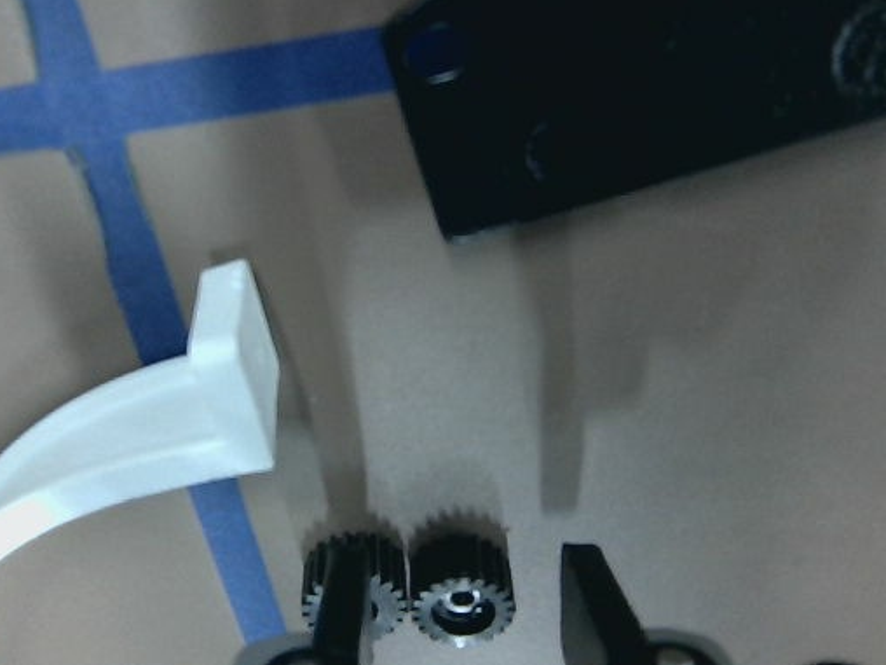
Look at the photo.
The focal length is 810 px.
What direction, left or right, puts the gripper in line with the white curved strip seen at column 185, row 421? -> Left
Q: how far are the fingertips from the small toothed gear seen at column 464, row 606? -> 0.9 centimetres
